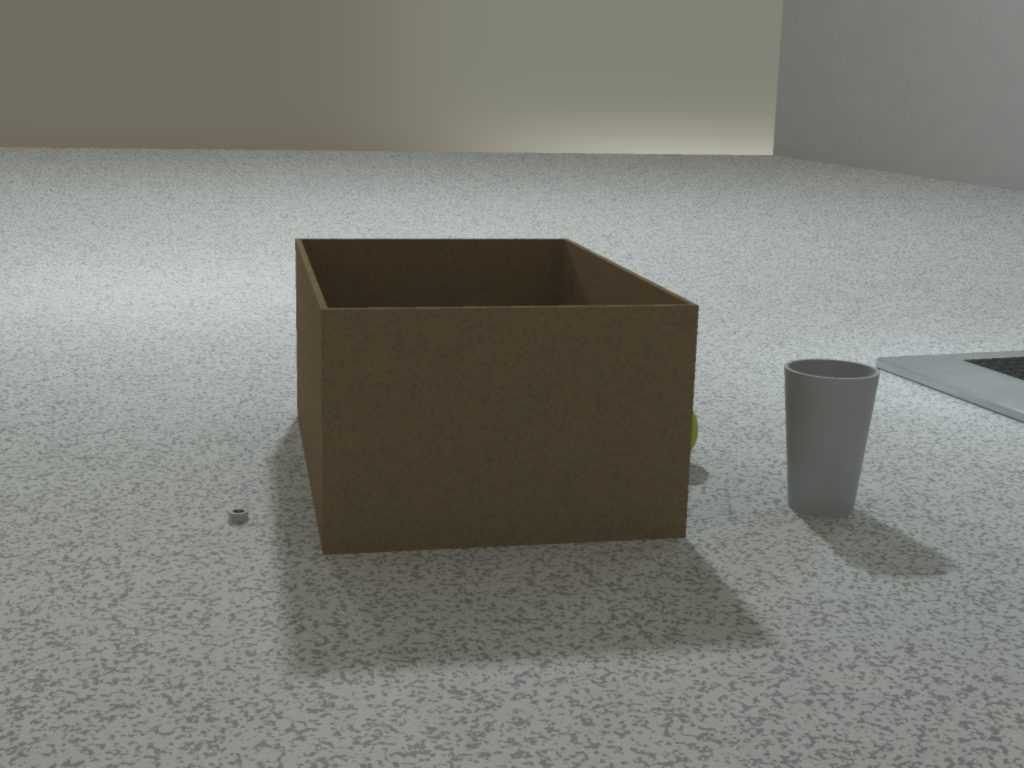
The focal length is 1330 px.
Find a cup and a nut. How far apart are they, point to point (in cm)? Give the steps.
Cup: at (826, 433), depth ≈ 98.8 cm
Nut: at (238, 515), depth ≈ 96.3 cm
Offset across the image ≈ 43.7 cm
Depth offset = 98.8 - 96.3 = 2.5 cm
Straight-line distance = √(offset across the image² + depth offset²) = √(43.7² + 2.5²) = 43.8 cm
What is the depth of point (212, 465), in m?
1.102
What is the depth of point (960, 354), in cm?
157.6
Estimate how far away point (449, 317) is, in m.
0.885
